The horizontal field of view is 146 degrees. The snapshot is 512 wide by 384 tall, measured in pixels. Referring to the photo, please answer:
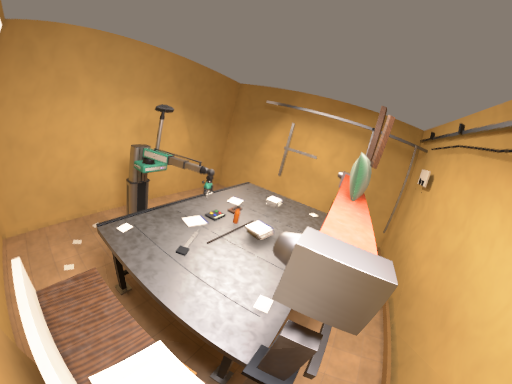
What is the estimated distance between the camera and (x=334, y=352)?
4.480 feet

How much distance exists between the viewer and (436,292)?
3.700 ft

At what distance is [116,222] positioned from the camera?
136.2 centimetres

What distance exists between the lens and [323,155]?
12.686ft

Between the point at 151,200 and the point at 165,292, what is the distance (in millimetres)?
2850

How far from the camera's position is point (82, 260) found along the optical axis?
1.551 m

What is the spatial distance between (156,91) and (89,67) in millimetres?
1223

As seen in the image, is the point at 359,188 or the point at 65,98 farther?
the point at 65,98

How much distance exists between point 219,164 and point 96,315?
462.8 centimetres

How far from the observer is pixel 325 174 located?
12.849ft

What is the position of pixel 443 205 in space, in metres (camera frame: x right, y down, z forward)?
(2.167, 0.156, 1.591)

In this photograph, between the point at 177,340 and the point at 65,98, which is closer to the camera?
the point at 177,340

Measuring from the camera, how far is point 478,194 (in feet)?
3.147

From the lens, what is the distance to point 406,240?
2.382 metres

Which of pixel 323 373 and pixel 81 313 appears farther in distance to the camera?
pixel 323 373

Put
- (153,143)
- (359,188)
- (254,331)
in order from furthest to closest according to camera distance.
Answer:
1. (153,143)
2. (359,188)
3. (254,331)

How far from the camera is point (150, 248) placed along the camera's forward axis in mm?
1238

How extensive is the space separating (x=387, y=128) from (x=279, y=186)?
134.22 inches

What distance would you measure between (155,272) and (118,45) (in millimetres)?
2862

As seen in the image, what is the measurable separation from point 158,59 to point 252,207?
2.710m

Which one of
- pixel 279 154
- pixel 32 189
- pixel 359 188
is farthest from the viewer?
pixel 279 154

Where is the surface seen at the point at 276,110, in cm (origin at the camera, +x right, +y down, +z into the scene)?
(45.1, -179.4, 414.8)

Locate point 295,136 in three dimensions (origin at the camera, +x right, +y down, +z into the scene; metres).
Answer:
(0.834, -1.173, 4.067)
